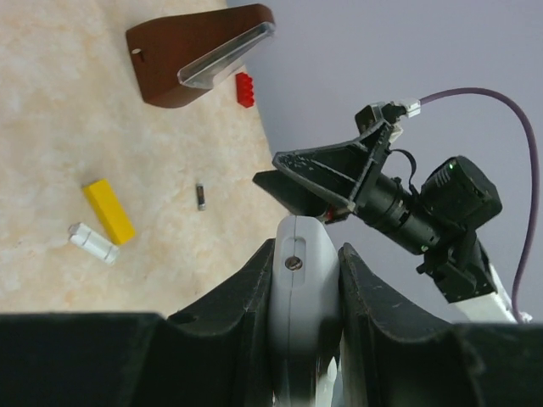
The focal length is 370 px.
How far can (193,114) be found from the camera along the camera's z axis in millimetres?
621

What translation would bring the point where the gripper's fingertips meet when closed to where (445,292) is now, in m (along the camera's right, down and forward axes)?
(0.185, 0.084, 0.255)

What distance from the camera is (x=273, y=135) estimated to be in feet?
2.865

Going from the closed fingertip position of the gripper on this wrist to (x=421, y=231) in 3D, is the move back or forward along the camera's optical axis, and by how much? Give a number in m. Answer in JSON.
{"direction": "forward", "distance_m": 0.241}

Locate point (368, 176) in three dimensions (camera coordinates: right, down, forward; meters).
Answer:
(0.095, -0.026, 0.349)

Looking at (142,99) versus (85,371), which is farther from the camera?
(142,99)

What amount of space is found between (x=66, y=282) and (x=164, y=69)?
0.294 meters

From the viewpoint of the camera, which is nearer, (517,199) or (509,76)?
(509,76)

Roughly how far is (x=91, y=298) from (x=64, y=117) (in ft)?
0.661

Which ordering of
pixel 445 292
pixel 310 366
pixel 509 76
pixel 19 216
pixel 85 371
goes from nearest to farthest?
pixel 85 371 → pixel 310 366 → pixel 19 216 → pixel 445 292 → pixel 509 76

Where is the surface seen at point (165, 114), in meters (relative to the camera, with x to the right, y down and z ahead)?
(-0.157, -0.134, 0.564)

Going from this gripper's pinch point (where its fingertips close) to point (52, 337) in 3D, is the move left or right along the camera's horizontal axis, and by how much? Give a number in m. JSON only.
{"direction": "left", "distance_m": 0.034}

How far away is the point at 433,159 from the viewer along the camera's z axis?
73.0 cm

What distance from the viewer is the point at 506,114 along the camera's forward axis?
65.2 centimetres

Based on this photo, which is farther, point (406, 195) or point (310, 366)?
point (406, 195)

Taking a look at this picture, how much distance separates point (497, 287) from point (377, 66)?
1.651 ft

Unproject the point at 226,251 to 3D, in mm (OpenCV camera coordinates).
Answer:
(-74, 80, 624)

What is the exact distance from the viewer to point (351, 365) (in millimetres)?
88

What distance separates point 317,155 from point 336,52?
501 mm

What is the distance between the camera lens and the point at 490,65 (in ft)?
2.108

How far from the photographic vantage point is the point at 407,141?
29.28 inches

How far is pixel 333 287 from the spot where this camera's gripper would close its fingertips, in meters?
0.041

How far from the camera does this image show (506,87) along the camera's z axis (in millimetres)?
641

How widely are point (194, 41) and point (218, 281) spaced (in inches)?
13.84

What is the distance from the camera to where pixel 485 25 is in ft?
2.065

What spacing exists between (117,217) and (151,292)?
106mm

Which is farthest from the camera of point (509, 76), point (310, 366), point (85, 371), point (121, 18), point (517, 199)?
point (517, 199)
